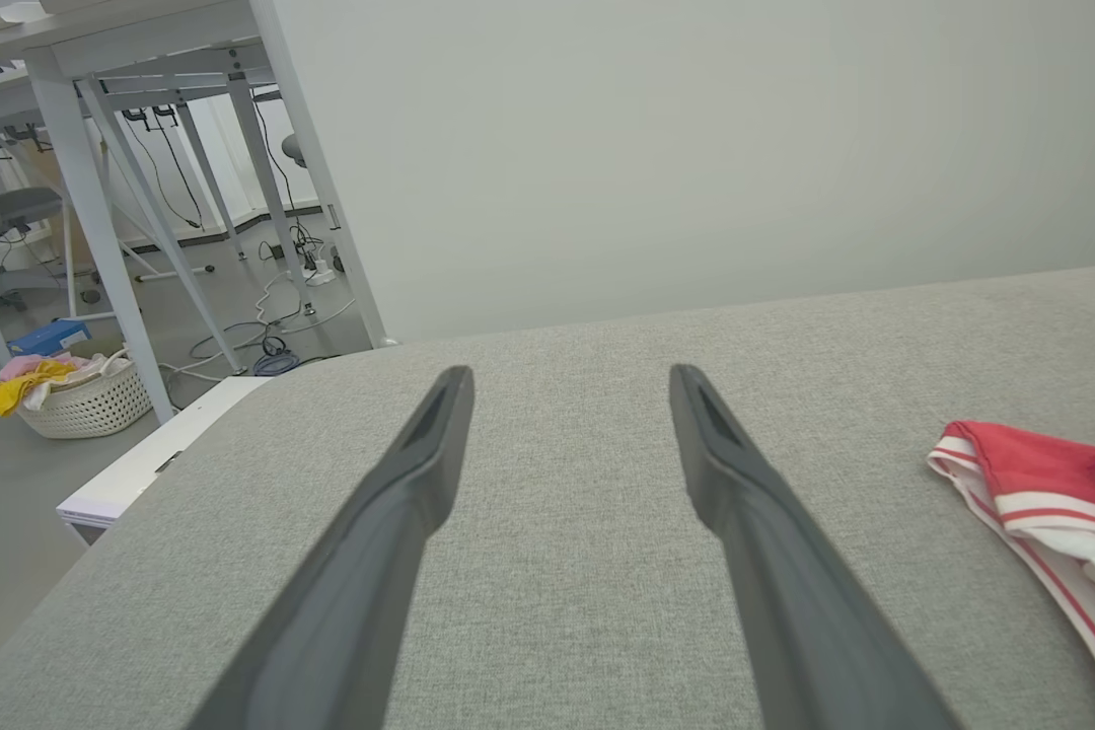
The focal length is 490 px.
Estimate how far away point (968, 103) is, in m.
0.558
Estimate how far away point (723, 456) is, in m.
0.080
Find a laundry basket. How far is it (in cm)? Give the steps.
Pixel: (84, 396)
Edges: (74, 386), (102, 435)
Size in pixels = √((102 - 74)² + (435 - 386)²) = 56 px
Physical size ≈ 12.7 cm
Depth = focal length × physical size / size in pixels = 490 × 12.7 / 56 = 111.1 cm
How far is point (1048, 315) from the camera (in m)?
0.360
